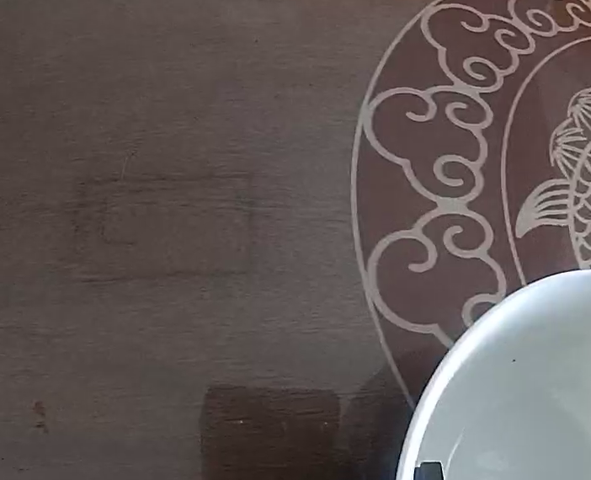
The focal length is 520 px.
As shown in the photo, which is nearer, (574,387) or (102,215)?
(574,387)

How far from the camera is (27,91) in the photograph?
18.6 cm

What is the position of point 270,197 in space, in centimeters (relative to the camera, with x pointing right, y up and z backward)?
(-0.8, 1.4, -17.3)

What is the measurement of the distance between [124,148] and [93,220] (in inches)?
1.09

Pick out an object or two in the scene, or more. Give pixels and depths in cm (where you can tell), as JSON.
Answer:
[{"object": "glass-topped dark table", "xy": [59, 189]}, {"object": "plain white bowl", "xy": [572, 441], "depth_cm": 13.9}]

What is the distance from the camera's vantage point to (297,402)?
15.0 centimetres

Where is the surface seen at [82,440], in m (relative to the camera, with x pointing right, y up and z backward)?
(-0.069, -0.057, -0.144)

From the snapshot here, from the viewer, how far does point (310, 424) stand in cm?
14.8

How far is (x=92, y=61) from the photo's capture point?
0.627 ft

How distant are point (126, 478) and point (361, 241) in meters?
0.11

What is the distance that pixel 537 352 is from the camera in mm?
139

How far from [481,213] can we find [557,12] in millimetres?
130

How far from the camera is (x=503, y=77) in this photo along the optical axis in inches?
7.79

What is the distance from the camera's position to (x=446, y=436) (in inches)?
5.49

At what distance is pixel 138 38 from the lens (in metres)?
0.20

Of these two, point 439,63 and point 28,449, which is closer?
point 28,449

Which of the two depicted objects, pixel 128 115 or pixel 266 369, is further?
pixel 128 115

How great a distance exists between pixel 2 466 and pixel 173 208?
0.10m
